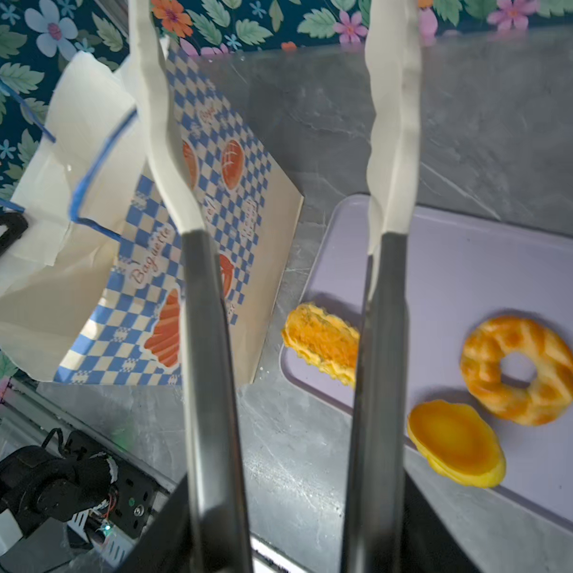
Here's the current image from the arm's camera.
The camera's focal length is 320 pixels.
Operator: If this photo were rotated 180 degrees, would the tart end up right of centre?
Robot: No
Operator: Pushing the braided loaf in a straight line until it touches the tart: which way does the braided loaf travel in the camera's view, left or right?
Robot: Right
